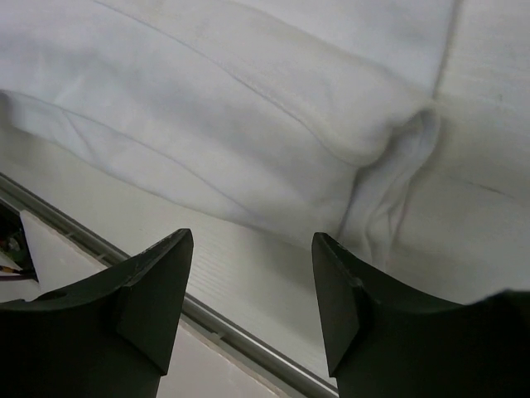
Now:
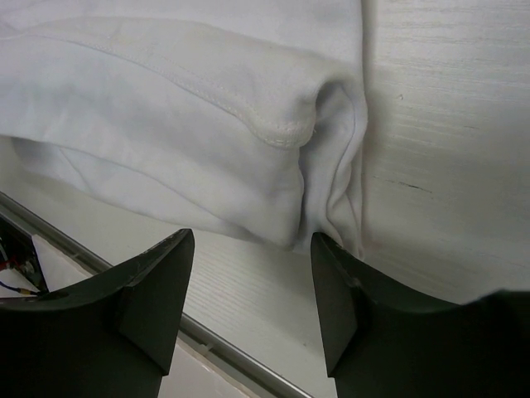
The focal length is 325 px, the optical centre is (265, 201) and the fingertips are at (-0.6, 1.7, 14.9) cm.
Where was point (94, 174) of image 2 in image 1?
[103, 145]
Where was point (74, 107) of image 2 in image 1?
[94, 74]
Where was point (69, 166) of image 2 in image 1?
[73, 131]
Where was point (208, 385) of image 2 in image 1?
[218, 373]
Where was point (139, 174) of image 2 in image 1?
[160, 155]
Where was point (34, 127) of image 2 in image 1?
[44, 88]
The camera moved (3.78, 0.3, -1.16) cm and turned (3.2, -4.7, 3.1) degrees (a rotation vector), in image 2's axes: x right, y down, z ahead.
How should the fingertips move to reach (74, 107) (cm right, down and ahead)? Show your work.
Match in image 1: (94, 74)
Lens distortion: small
Without the rotation = (94, 74) rotated by (-3.2, 4.7, -3.1) degrees = (124, 107)
Shift in x = 124 − 74 = 50 px
Pixels from centre = 124 − 265 = -141 px
Depth = (focal length × move right − pixels from centre × move ahead) ÷ shift = (325 × 3.78 − (-141) × (-1.16)) ÷ 50 = (1228.5 − 163.56) ÷ 50 = 1064.94 ÷ 50 = 21.3 cm
Right of the camera = (x − centre x) × depth ÷ focal length = (74 − 265) × 21.3 ÷ 325 = -12.5 cm
Down from the camera = (y − centre y) × depth ÷ focal length = (107 − 201) × 21.3 ÷ 325 = -6.2 cm
From the fingertips = (right, down, depth) − fingertips = (-12.5, -6.2, 21.3) − (-0.6, 1.7, 14.9) = (-11.9, -7.9, 6.4) cm
Would closing now pinch that exact spot? no
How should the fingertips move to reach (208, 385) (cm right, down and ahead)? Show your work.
Match in image 1: (218, 373)
Lens distortion: small
Without the rotation = (218, 373) rotated by (-3.2, 4.7, -3.1) degrees = (254, 397)
Shift in x = 254 − 208 = 46 px
Pixels from centre = 254 − 265 = -11 px
Depth = (focal length × move right − pixels from centre × move ahead) ÷ shift = (325 × 3.78 − (-11) × (-1.16)) ÷ 46 = (1228.5 − 12.76) ÷ 46 = 1215.74 ÷ 46 = 26.4 cm
Right of the camera ≈ -4.7 cm
Down from the camera ≈ 15.1 cm
From the fingertips = (right, down, depth) − fingertips = (-4.7, 15.1, 26.4) − (-0.6, 1.7, 14.9) = (-4.1, 13.4, 11.5) cm
Would closing now pinch that exact spot? no
